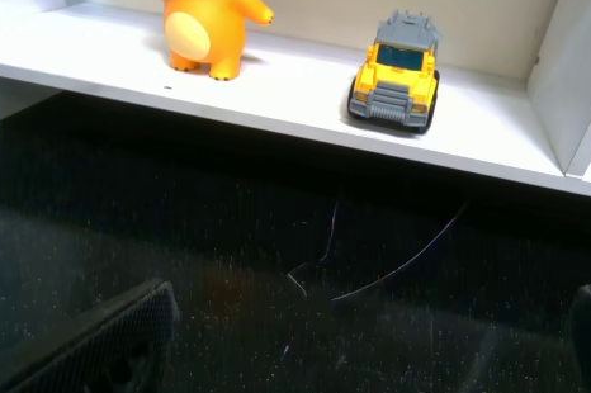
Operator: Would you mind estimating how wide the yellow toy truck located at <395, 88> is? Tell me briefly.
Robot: roughly 54 mm
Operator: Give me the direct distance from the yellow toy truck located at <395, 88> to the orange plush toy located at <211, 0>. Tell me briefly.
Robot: Approximately 155 mm.
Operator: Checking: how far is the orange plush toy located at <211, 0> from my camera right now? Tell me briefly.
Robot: Around 306 mm.
